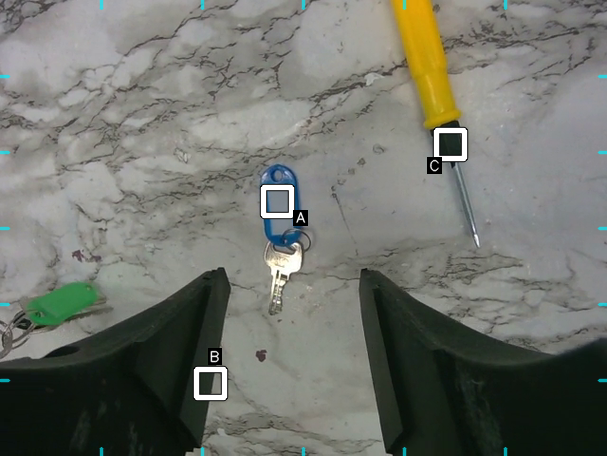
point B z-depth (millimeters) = 123
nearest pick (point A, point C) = point C
